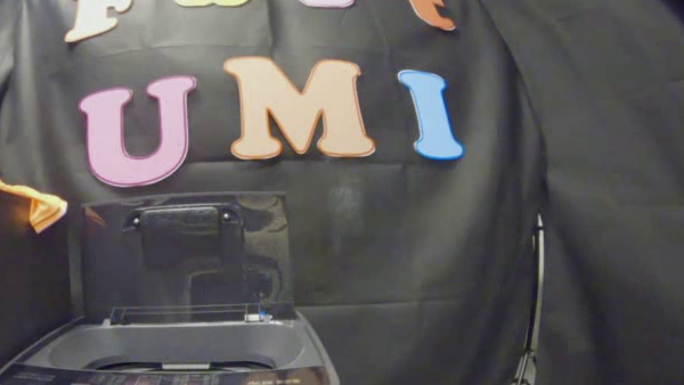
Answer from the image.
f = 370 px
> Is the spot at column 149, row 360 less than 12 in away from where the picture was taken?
No
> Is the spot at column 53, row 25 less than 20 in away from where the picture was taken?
No
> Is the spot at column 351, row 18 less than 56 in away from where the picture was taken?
Yes
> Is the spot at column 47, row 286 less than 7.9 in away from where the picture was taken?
No
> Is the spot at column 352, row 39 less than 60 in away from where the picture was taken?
Yes
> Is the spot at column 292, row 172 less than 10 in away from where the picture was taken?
No
